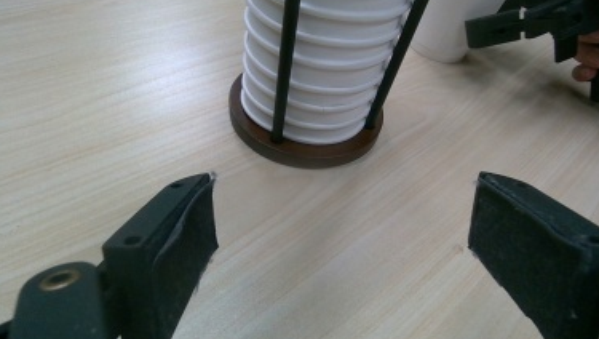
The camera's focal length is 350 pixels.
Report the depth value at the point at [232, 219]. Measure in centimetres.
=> 18.4 centimetres
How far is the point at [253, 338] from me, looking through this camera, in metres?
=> 0.147 metres
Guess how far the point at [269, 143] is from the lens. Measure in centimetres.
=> 20.8 centimetres
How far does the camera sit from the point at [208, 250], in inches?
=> 3.8 inches
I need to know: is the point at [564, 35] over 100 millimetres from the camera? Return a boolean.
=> true
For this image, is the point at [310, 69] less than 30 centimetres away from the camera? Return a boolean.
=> true
